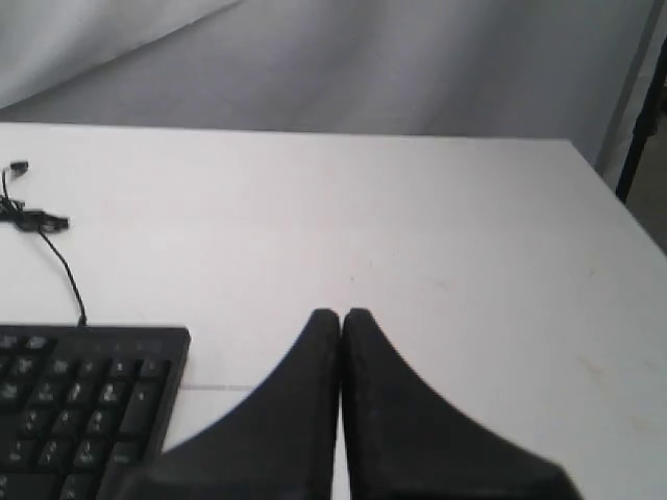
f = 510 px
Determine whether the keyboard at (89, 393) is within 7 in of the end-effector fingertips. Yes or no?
no
